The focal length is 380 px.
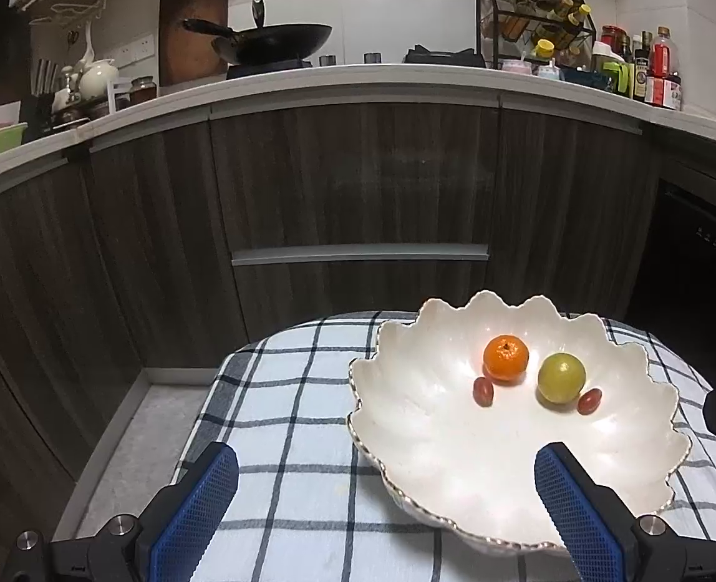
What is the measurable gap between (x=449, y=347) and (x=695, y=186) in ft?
2.175

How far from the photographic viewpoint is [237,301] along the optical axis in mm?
918

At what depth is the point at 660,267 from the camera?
0.674 metres

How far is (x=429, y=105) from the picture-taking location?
0.685 meters

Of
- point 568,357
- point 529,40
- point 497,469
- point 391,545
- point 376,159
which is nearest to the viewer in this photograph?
point 391,545

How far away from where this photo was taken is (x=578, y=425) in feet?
0.975

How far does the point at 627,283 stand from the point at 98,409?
55.32 inches

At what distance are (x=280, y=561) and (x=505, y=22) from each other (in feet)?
4.296

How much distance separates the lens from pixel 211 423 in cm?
32.6

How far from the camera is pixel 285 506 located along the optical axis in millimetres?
255

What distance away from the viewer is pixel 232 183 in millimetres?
778

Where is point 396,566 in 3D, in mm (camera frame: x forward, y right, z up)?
(209, 24, -184)

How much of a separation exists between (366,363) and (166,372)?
3.152 ft

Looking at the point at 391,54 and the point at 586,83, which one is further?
the point at 391,54

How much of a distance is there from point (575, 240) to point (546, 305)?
53.6 cm

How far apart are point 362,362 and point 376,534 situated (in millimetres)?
138

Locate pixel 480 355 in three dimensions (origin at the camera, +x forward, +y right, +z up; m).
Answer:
(0.377, 0.126, -0.065)

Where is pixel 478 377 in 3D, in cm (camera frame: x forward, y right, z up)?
(36.5, 12.1, -8.5)

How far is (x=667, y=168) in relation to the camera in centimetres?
61.3

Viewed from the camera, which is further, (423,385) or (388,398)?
(423,385)

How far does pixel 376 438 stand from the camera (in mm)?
264

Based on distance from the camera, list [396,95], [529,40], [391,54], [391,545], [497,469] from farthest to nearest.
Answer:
[391,54], [529,40], [396,95], [497,469], [391,545]

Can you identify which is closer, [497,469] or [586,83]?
[497,469]
